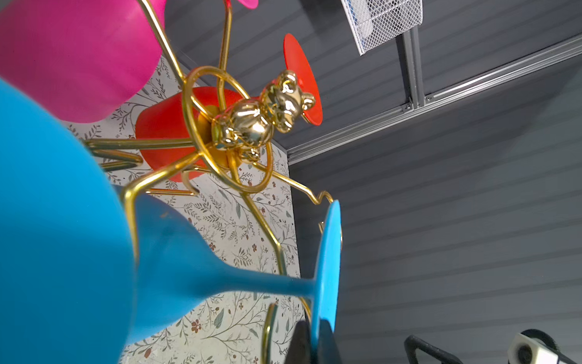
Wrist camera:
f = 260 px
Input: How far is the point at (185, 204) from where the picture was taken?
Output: That's 473 millimeters.
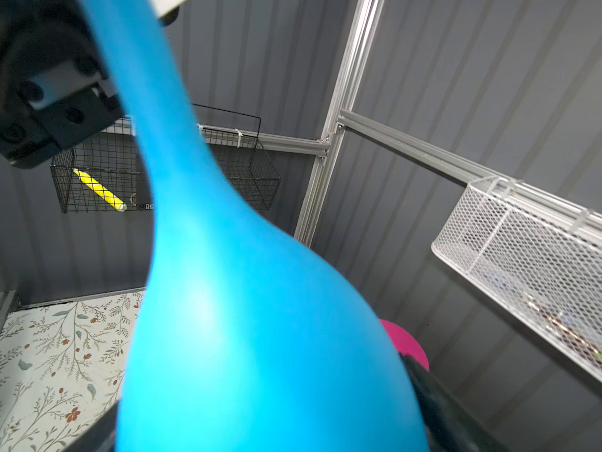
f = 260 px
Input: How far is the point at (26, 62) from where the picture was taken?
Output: That's 99 millimeters.
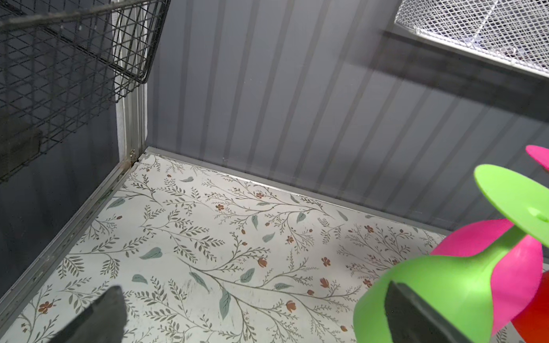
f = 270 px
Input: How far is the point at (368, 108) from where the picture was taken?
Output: That's 526 millimeters.
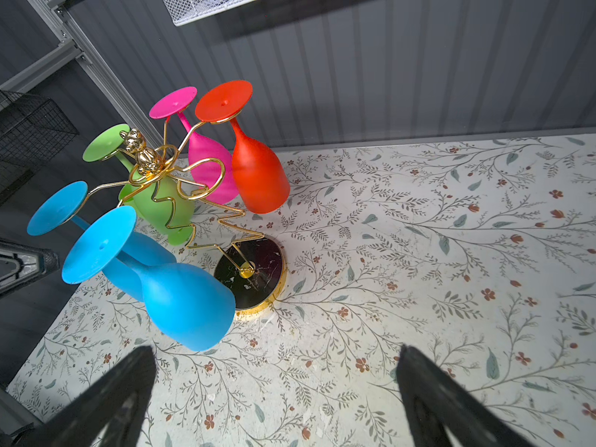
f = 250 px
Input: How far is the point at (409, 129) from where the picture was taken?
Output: That's 621 millimeters.
